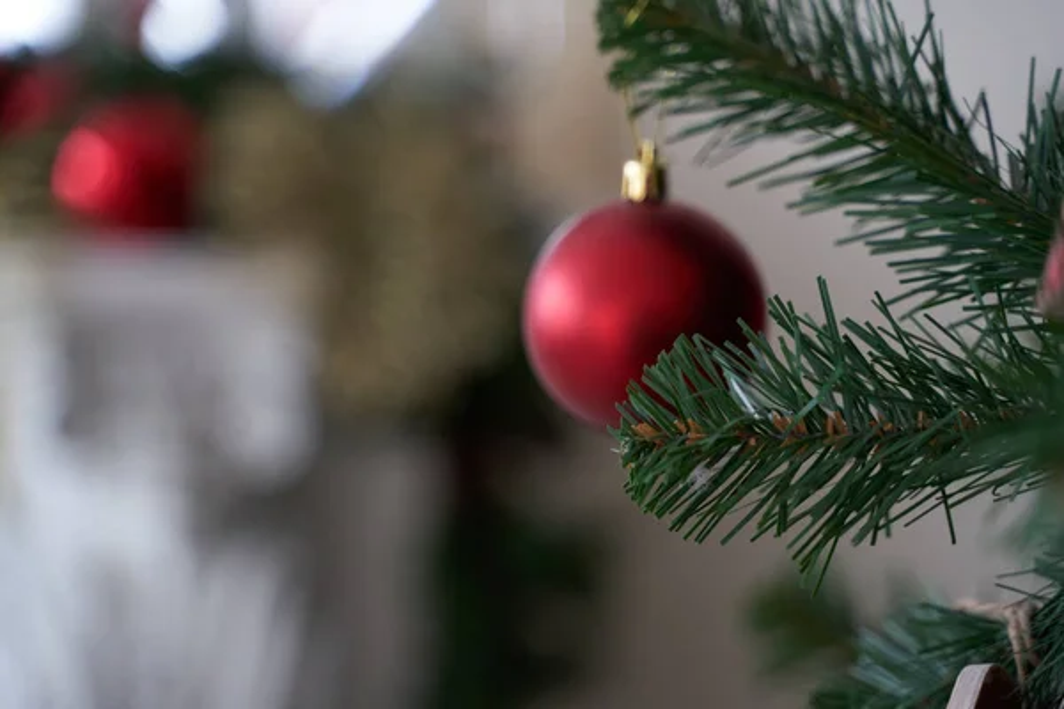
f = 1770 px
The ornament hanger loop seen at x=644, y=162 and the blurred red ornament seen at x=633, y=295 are 4.7 centimeters apart.
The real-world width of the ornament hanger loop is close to 0.9 centimeters.
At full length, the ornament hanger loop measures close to 2.9 centimeters.
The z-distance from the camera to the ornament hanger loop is 45.5 centimeters.
